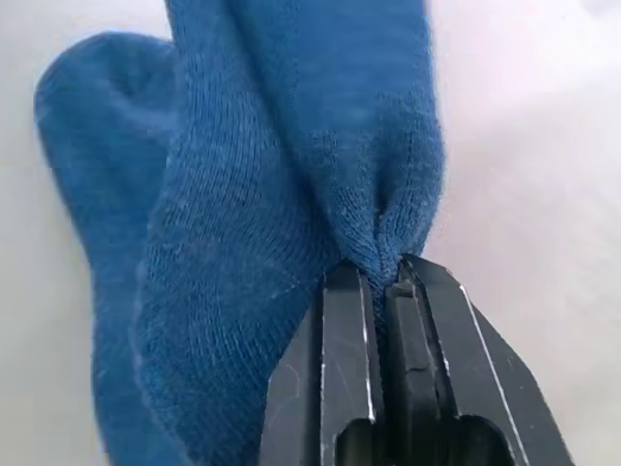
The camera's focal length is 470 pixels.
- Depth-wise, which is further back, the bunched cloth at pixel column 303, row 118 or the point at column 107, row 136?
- the point at column 107, row 136
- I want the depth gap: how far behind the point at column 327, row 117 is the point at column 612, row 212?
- 9.2 centimeters
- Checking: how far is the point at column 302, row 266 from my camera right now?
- 9.7 centimeters
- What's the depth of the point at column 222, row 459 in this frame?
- 7.9 centimeters
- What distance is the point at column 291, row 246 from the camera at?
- 9.8 centimeters
